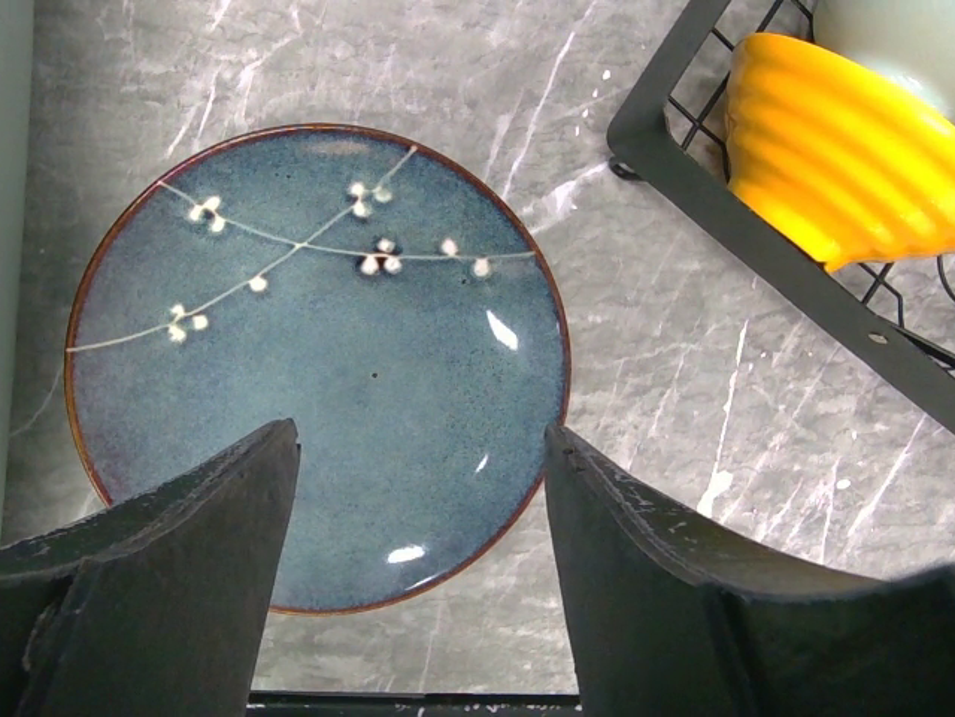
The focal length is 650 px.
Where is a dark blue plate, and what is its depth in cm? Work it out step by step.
Pixel: (317, 290)
Edges: (113, 226), (533, 492)
Apparent span = sqrt((533 - 113)**2 + (492 - 226)**2) = 497 px
Actual span ~ 21.1 cm
Distance = focal length * actual span / apparent span = 650 * 21.1 / 497 = 27.6 cm
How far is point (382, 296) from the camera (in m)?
0.291
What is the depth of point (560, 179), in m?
0.308
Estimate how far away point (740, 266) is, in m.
0.333
